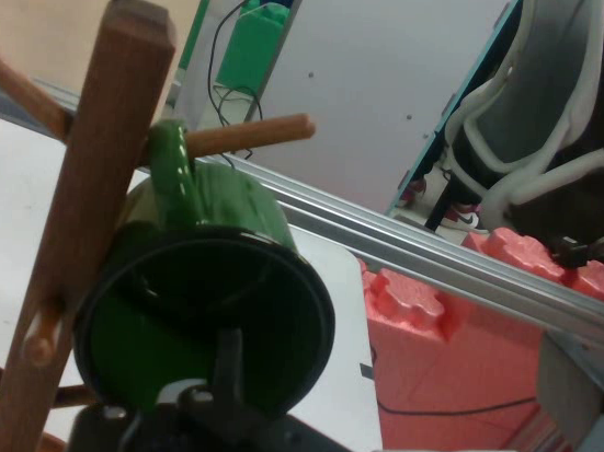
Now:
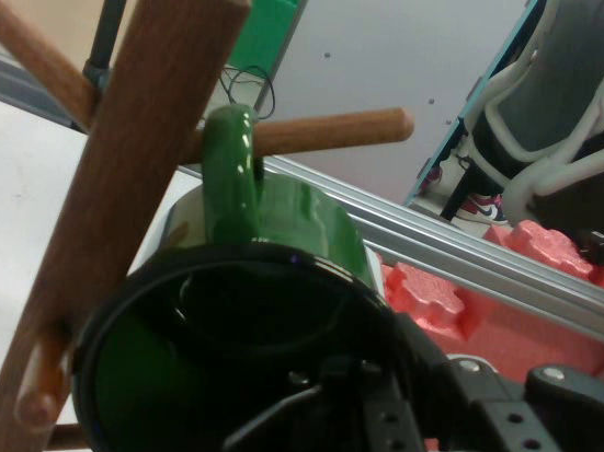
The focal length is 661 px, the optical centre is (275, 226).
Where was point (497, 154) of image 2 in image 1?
[475, 166]
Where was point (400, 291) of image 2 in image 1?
[384, 296]
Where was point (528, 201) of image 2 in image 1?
[505, 210]
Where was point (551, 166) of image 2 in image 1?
[526, 177]
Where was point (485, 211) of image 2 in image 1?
[466, 219]
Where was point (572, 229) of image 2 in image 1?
[545, 235]
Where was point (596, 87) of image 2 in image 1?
[566, 101]
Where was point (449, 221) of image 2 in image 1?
[433, 230]
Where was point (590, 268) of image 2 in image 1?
[561, 271]
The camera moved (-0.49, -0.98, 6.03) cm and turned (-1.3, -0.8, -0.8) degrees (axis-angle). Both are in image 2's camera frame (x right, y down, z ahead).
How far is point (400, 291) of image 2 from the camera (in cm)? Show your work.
Same point in image 1: (384, 296)
Lens distortion: small
Without the rotation = (384, 296) rotated by (1.3, 0.8, 0.8) degrees = (392, 283)
Disparity in x = 392 - 400 = -8 px, too small to triangulate
Estimated depth: about 113.4 cm
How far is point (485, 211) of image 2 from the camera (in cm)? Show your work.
Same point in image 1: (466, 219)
Lens distortion: small
Without the rotation = (466, 219) rotated by (1.3, 0.8, 0.8) degrees = (476, 207)
Disparity in x = 476 - 485 = -9 px, too small to triangulate
Estimated depth: about 213.7 cm
